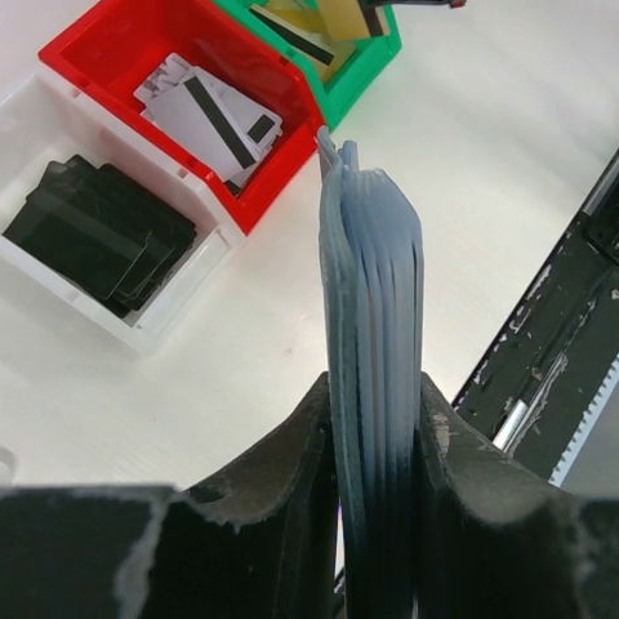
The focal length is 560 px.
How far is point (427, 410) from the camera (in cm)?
10.9
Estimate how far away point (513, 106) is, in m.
0.584
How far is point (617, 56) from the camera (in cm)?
64.3
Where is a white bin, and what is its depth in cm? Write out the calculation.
Location: (45, 123)
Edge pixels: (27, 272), (132, 130)
Size in the image = sqrt((132 - 27)^2 + (272 - 130)^2) = 177 px
Real size ≈ 11.9 cm
Depth = focal length * real size / size in the image = 560 * 11.9 / 177 = 37.6 cm
